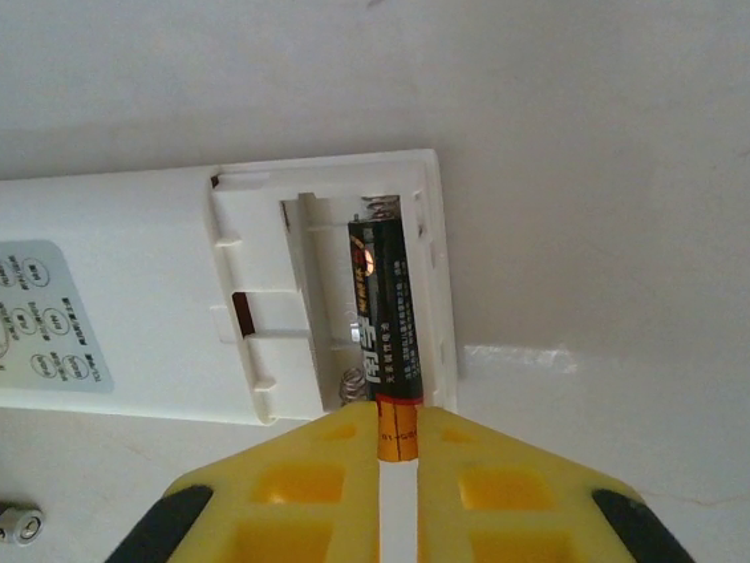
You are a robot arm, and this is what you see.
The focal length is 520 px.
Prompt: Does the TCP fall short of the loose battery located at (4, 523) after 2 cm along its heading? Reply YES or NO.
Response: YES

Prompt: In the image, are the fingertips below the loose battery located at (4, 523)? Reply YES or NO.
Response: NO.

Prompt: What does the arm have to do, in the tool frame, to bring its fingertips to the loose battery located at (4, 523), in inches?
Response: Go 4.8 in left, 3.0 in down and 1.3 in forward.

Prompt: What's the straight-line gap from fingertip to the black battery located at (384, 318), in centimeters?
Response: The gap is 2.2 cm.

